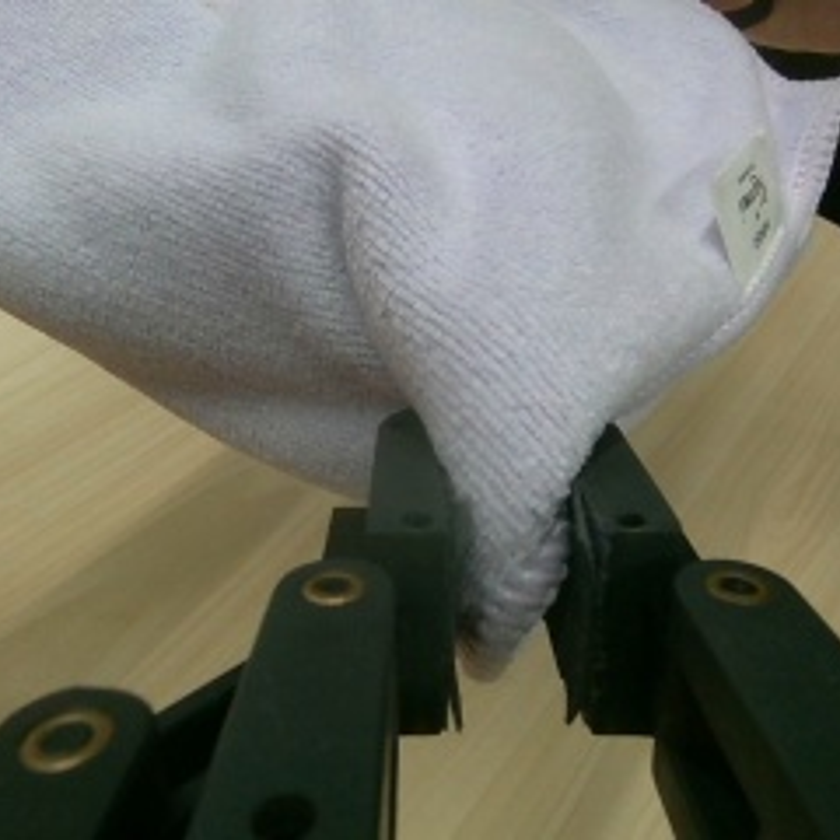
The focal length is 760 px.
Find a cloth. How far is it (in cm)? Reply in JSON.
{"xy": [257, 229], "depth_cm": 9.6}
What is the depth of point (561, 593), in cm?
9.2
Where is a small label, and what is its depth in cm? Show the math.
Location: (750, 197)
Opposite edges: (743, 153), (755, 286)
Span in the image = √((755 - 743)² + (286 - 153)²) = 134 px
Physical span ≈ 2.2 cm
Distance = focal length × physical span / span in the image = 760 × 2.2 / 134 = 12.5 cm
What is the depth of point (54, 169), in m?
0.101
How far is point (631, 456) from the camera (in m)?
0.094
